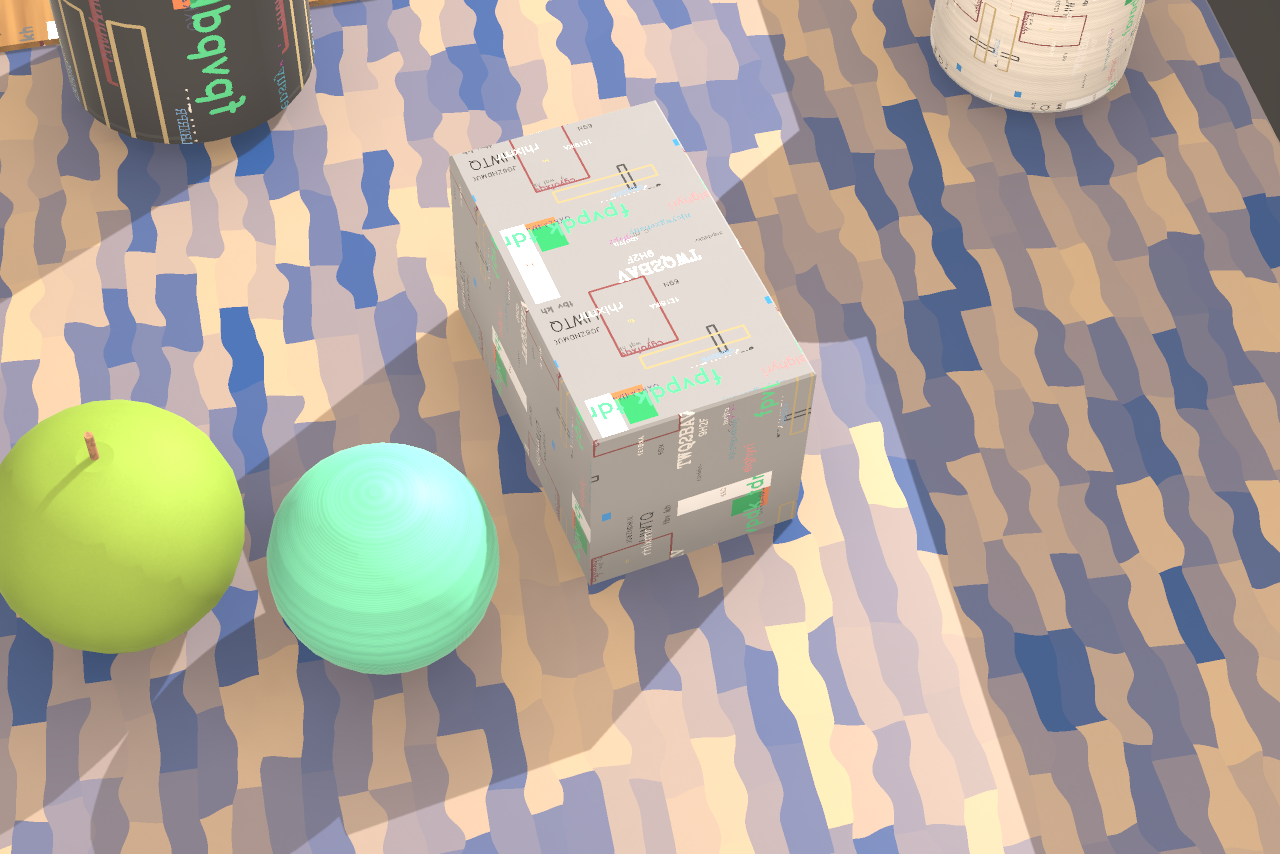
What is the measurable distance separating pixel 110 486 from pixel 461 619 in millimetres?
104

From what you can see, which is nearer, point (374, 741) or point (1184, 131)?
point (374, 741)

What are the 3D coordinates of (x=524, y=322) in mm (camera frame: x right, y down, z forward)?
(-34, -31, 628)

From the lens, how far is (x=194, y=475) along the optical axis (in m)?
0.600

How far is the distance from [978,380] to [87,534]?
0.962ft

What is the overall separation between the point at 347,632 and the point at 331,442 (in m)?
0.108

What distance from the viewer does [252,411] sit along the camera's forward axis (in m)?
0.689

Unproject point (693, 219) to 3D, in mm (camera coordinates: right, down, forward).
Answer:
(16, -63, 645)

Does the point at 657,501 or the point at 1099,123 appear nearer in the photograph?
the point at 657,501

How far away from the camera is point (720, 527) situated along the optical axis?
655 millimetres

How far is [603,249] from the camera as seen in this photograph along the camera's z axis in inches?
25.07

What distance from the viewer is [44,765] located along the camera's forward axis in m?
0.610

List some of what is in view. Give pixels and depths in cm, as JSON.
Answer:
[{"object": "box", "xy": [629, 340], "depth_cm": 61.6}]

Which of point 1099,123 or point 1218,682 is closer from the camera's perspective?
point 1218,682

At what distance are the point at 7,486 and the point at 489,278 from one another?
0.157 metres

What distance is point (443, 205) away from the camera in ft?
2.446

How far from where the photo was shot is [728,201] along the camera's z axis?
2.462 feet

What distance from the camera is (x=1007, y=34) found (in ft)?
2.465
